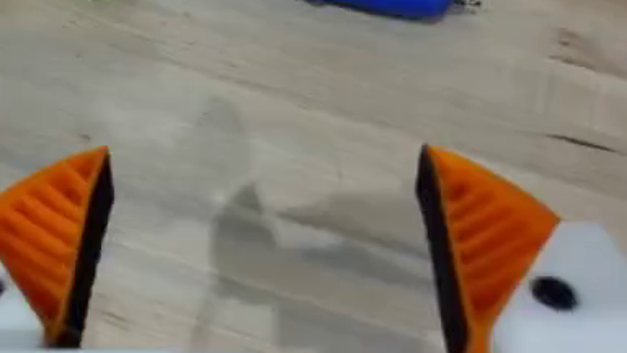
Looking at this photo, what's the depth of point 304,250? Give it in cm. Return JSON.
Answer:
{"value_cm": 46.7}
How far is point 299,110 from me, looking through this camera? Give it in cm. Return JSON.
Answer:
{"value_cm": 47.0}
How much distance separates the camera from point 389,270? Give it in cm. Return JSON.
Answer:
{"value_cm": 47.1}
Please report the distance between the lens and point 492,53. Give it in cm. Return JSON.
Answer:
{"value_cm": 48.2}
